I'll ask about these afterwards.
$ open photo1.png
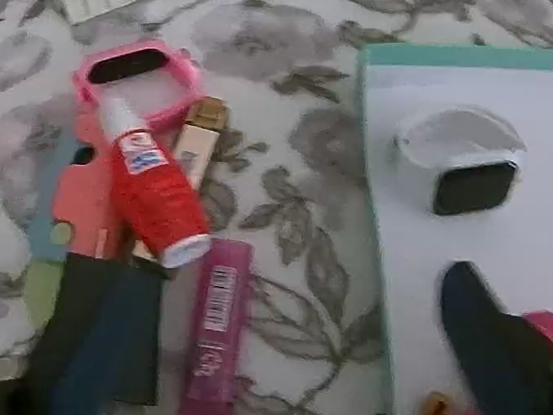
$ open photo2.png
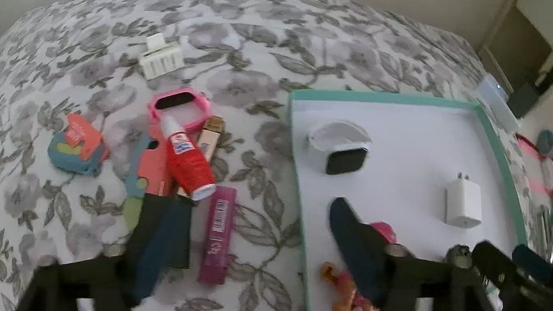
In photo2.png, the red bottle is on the left.
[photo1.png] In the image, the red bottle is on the left.
